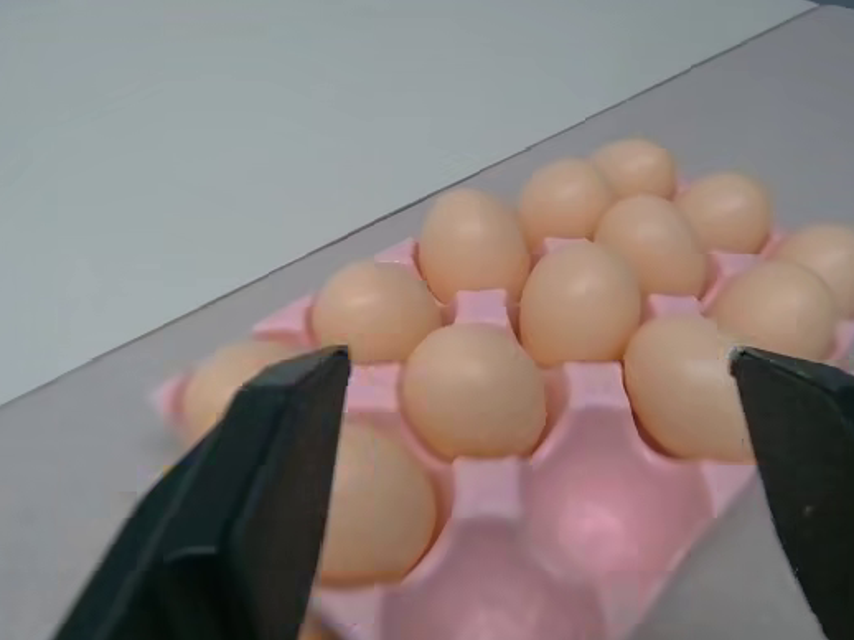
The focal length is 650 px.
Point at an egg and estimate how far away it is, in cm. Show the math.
Location: (470, 386)
Edge pixels: (401, 392), (542, 388)
Size in pixels = sqrt((542 - 401)^2 + (392 - 388)^2) = 141 px
Actual size: about 4.0 cm
Distance from the camera = focal length * actual size / size in pixels = 650 * 4.0 / 141 = 18.4 cm
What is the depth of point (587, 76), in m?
0.44
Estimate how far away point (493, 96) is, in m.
0.41
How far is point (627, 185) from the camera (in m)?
0.27
